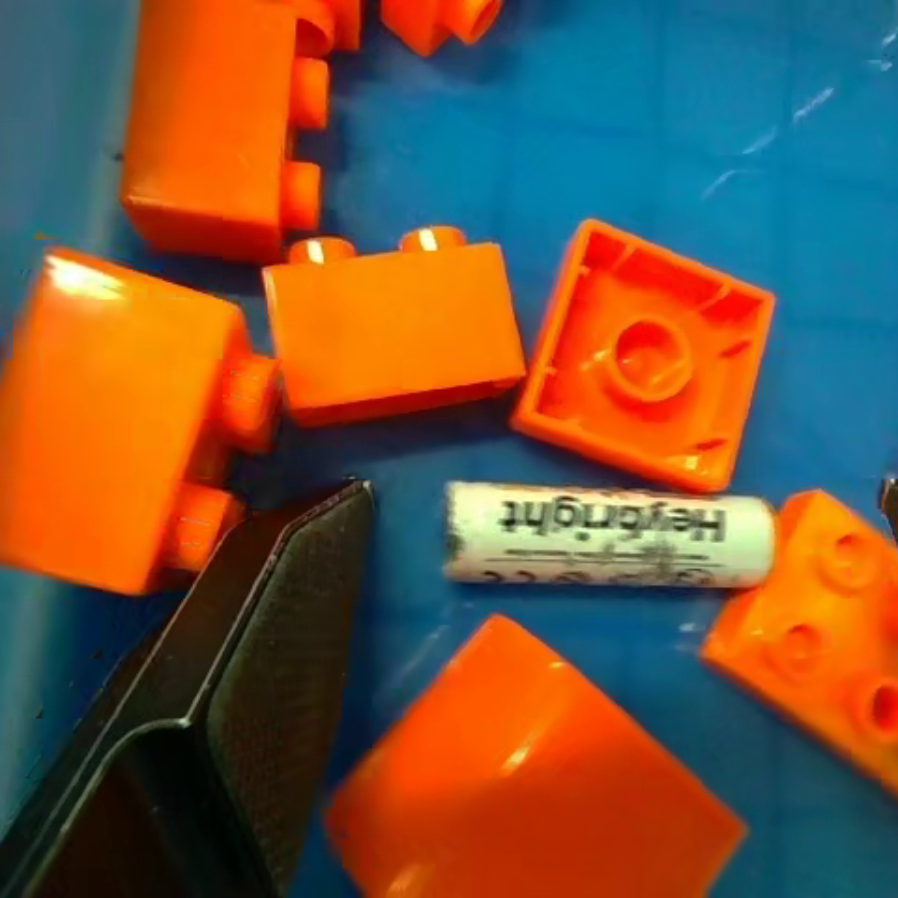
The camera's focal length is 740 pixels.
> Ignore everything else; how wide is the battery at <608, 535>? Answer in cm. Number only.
1.3
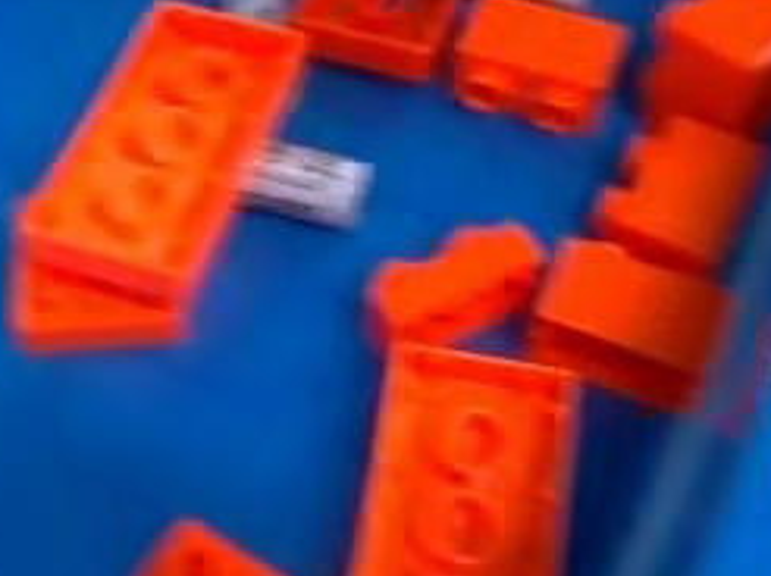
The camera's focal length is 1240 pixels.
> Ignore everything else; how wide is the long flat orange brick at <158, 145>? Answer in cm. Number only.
3.1
